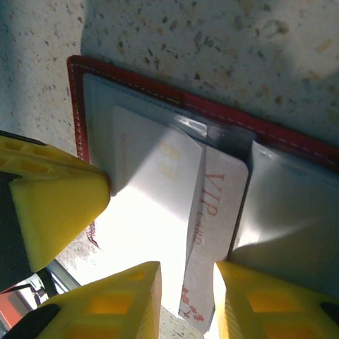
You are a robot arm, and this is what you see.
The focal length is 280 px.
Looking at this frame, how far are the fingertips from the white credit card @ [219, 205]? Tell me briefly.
Distance is 0.030 metres.
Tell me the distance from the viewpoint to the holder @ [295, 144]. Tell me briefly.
I'd estimate 0.064 metres.
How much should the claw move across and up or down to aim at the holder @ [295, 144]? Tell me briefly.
Approximately 0.025 metres to the right and 0.049 metres up.
